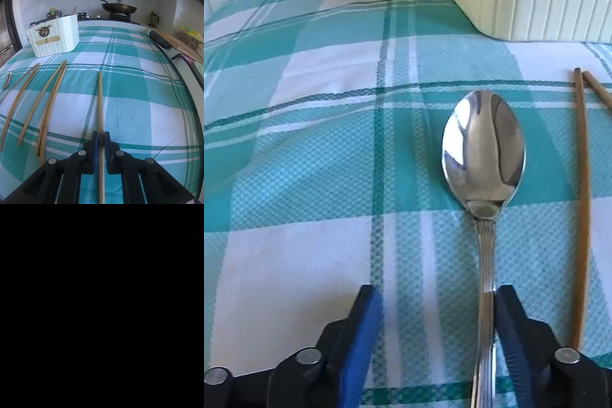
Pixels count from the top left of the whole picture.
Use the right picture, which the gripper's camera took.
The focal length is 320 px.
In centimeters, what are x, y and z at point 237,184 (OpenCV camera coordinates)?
(-9.7, -1.2, 16.6)

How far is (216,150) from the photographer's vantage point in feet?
0.61

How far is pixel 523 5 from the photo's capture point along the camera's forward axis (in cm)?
20.3

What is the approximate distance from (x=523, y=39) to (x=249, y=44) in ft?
0.85

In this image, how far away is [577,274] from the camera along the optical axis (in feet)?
0.41

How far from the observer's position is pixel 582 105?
0.18 meters

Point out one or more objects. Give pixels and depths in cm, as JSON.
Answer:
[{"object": "metal spoon", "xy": [484, 179], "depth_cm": 14.5}]

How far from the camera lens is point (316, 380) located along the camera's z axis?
0.07m

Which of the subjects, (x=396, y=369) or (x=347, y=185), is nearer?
(x=396, y=369)

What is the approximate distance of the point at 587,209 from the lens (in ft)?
0.46

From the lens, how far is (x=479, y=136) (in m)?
0.15

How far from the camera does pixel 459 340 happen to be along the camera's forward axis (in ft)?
0.38

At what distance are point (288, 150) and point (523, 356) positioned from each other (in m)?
0.16

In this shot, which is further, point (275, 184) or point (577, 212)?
point (275, 184)

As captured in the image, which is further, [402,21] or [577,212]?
[402,21]

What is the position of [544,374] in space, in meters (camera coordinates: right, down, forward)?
(0.033, 0.042, 0.067)

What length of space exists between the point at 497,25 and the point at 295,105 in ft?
0.54

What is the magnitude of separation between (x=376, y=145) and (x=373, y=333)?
102 millimetres
